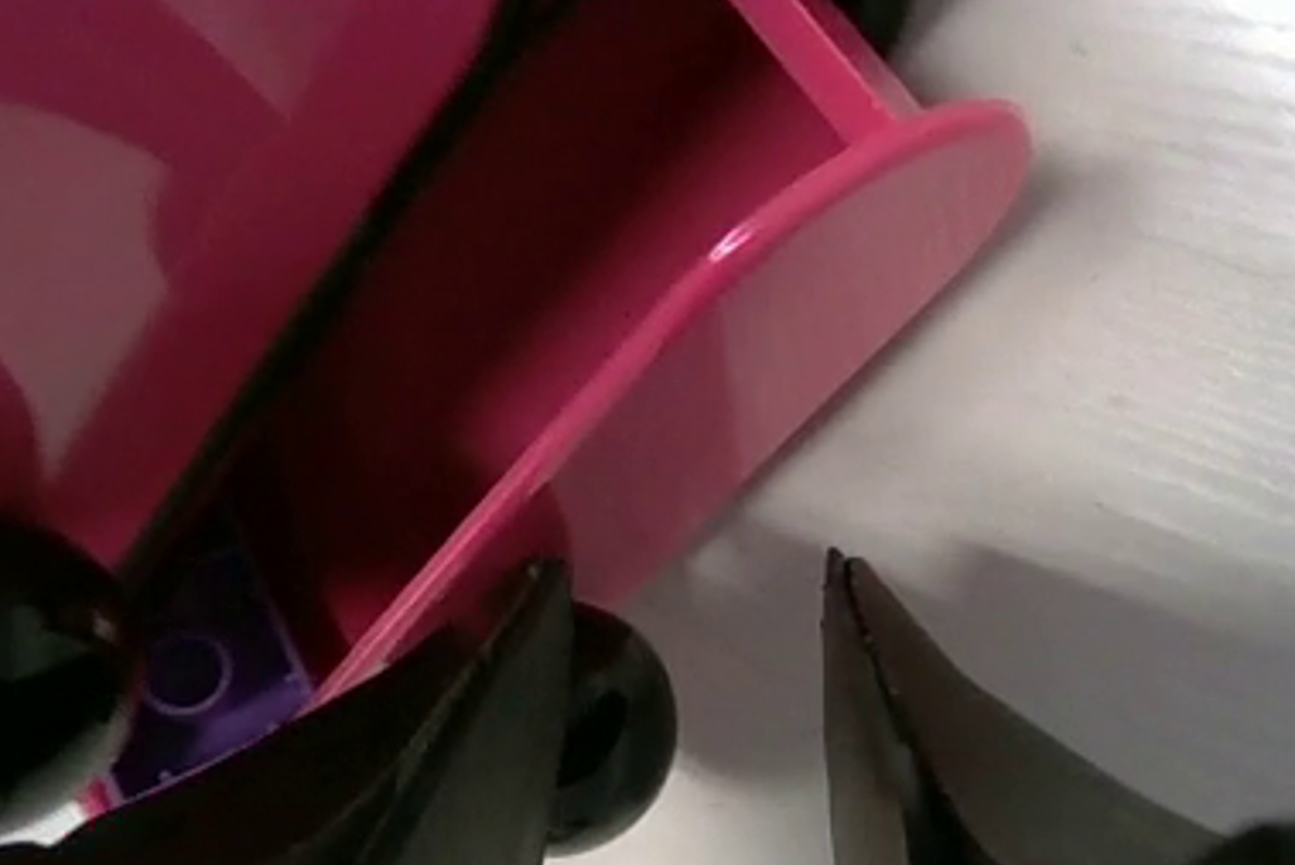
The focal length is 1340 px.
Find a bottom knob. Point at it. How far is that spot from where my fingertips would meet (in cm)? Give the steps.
Where the fingertips would meet: at (695, 590), depth ≈ 14.9 cm
Bottom knob: at (616, 729), depth ≈ 15.3 cm
Forward = object depth − fingertip depth = 15.3 − 14.9 = 0.4 cm
Right of the fingertips ≈ -0.9 cm
Down from the fingertips ≈ 1.6 cm
Straight-line distance = √(forward² + right² + down²) = √(0.4² + (-0.9)² + 1.6²) = 1.9 cm
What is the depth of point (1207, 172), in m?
0.14
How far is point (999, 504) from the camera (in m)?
0.16
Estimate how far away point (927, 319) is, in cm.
16.5
